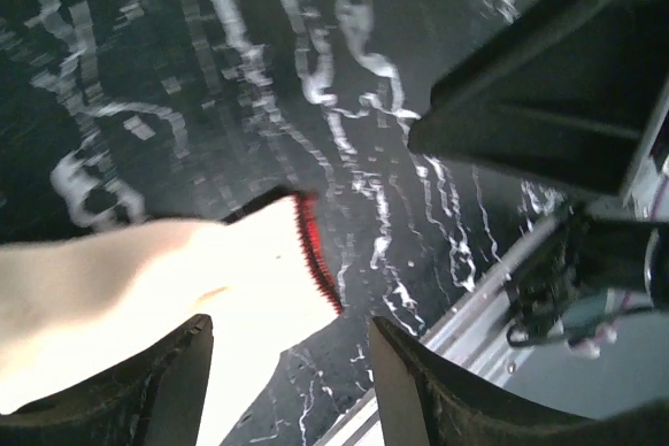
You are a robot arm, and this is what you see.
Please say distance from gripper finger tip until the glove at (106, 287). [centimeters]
Distance is 8.6 centimetres.
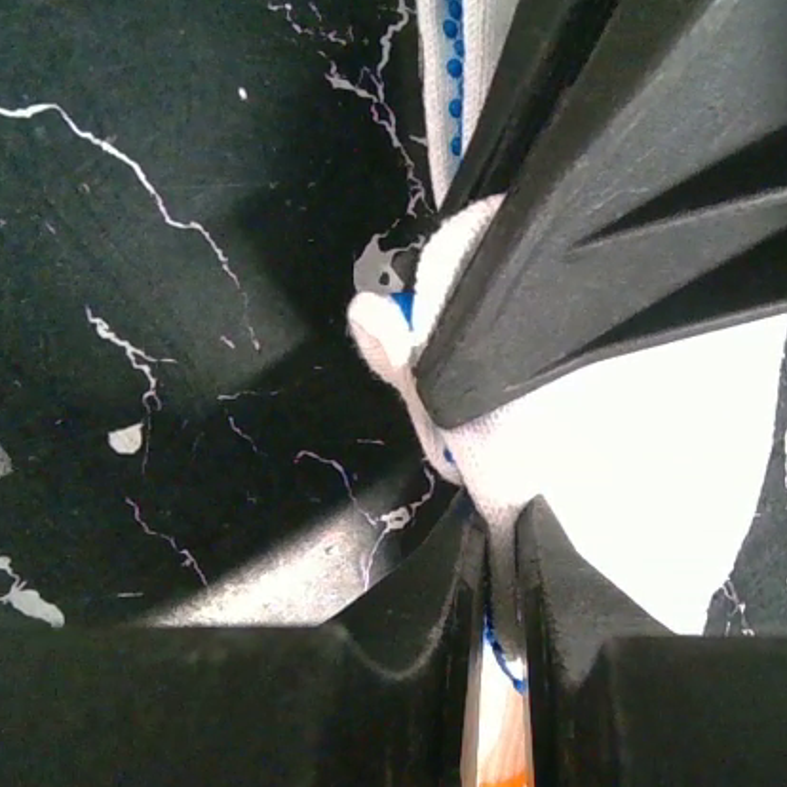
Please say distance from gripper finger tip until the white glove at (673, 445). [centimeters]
Distance is 6.3 centimetres.
